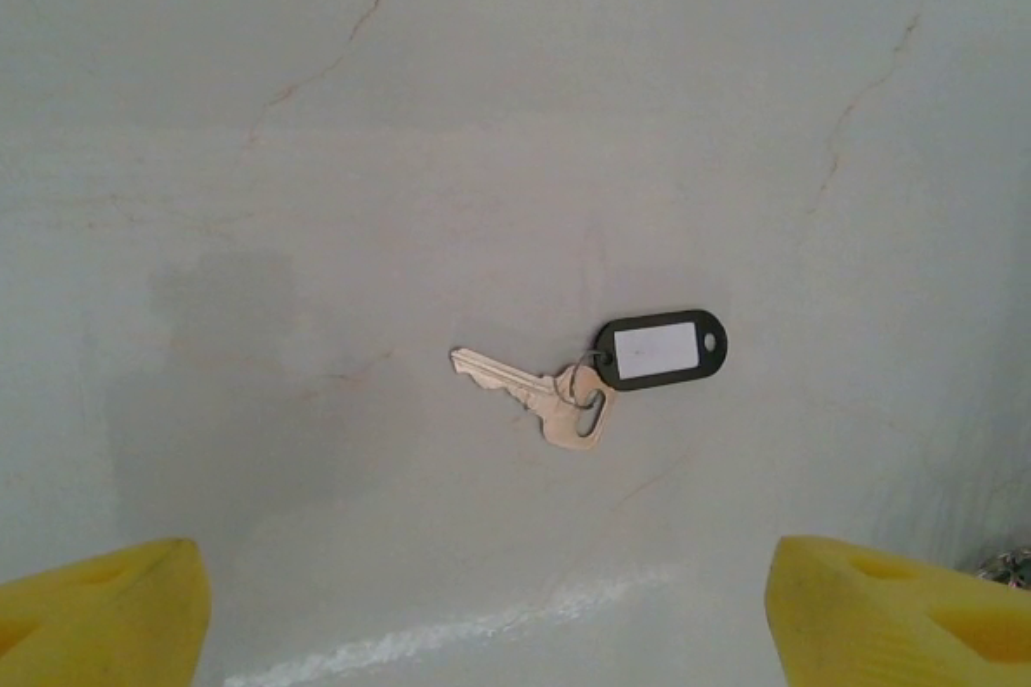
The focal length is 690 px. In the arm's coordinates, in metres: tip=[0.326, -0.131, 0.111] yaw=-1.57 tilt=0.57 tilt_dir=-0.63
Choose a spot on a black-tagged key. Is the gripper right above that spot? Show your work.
Black-tagged key: at (544, 394)
Spot straight below the gripper: (360, 452)
Error right in the image ≈ 0.053 m
Error up in the image ≈ 0.013 m
Image right, in the arm's axes = (cos(yaw), sin(yaw)) = (cos(-1.57), sin(-1.57)) = (0.001, -1.000)
Image up, in the arm's axes = (-sin(yaw), cos(yaw)) = (1.000, 0.001)
Move = error right × image right + error up × image up = 0.053 × (0.001, -1.000) + 0.013 × (1.000, 0.001) = (0.013, -0.053) m
Target = tip + move = (0.326, -0.131) + (0.013, -0.053) = (0.339, -0.184) m
Distance to move = √(0.013² + (-0.053)²) = 0.055 m
Lined up (within 0.02 m)? 0.055 ≥ 0.02, so no
